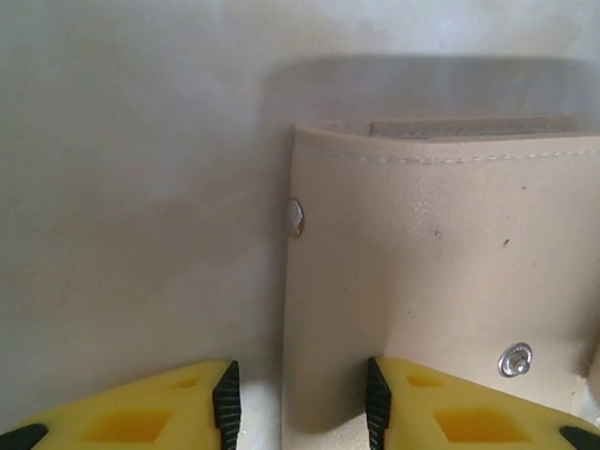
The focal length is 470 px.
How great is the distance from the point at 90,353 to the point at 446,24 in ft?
0.291

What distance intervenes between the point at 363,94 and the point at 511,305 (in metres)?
0.051

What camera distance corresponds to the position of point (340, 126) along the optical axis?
85mm

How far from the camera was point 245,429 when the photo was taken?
9.8 cm

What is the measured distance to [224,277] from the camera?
0.278ft

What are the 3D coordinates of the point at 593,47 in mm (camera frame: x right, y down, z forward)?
(70, -42, 107)

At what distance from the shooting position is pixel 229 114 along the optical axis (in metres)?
0.076

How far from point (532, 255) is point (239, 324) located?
0.058m

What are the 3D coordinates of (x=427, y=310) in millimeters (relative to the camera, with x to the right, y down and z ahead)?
(23, 16, 86)

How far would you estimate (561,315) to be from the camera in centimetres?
10.1

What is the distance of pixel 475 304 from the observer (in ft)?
0.295

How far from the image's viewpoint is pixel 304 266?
0.082 metres

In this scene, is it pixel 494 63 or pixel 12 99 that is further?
pixel 494 63

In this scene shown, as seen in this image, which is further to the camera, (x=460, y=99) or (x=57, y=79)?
(x=460, y=99)

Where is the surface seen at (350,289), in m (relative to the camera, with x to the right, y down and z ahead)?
(0.009, 0.011, 0.080)

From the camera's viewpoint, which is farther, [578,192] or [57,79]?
[578,192]

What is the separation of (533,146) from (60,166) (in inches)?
3.06

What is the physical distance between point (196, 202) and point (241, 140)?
0.013 metres

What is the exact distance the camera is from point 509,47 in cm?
9.7

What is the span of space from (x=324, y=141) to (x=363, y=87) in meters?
0.019

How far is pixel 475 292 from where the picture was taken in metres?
0.089
